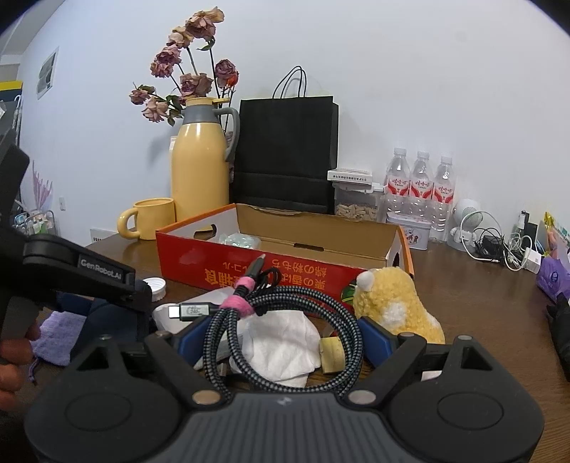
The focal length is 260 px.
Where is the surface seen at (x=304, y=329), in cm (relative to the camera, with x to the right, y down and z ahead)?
(1.8, 6.6, 23.6)

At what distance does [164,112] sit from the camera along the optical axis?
1.904 ft

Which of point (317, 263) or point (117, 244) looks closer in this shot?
point (317, 263)

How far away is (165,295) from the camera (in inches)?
12.48

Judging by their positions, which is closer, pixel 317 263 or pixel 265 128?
pixel 317 263

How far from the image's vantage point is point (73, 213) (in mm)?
1194

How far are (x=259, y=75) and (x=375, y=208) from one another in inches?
20.64

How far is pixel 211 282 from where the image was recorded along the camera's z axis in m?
0.33

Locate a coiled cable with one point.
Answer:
[285,321]

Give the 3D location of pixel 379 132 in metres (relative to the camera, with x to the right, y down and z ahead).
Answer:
(0.251, -0.330, 0.617)

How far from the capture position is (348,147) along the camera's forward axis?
0.66 metres

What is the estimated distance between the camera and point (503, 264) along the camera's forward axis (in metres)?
0.49

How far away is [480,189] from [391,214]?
0.30 meters

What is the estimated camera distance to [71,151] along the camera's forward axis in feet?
3.46

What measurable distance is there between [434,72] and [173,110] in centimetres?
72.6

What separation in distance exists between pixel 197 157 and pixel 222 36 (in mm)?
527

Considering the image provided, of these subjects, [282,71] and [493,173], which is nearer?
[493,173]

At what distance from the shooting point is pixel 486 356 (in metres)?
0.07
